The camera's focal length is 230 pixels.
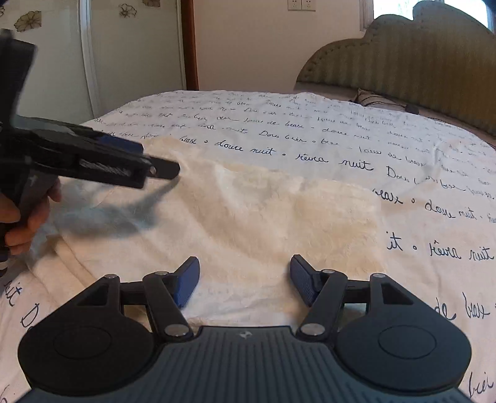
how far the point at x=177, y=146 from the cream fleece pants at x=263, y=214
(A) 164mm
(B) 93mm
A
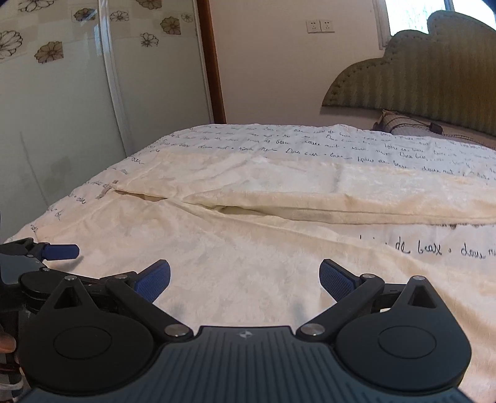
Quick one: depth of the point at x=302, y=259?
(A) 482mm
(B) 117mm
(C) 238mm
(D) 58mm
C
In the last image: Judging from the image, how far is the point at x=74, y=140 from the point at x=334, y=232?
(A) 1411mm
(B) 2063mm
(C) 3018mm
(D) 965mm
D
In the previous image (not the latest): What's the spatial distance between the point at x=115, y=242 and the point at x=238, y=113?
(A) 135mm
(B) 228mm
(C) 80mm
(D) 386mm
D
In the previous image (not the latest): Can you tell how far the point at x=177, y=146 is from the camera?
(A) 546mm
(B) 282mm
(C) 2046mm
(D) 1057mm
B
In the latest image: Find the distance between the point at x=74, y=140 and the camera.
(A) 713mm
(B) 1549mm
A
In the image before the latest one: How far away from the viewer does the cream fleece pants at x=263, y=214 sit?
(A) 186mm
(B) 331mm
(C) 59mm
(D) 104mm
A
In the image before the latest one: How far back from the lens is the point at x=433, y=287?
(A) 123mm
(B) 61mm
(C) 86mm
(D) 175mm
A
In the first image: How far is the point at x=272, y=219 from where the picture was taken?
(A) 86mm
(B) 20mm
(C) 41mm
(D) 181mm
D
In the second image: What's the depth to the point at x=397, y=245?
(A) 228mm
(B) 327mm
A
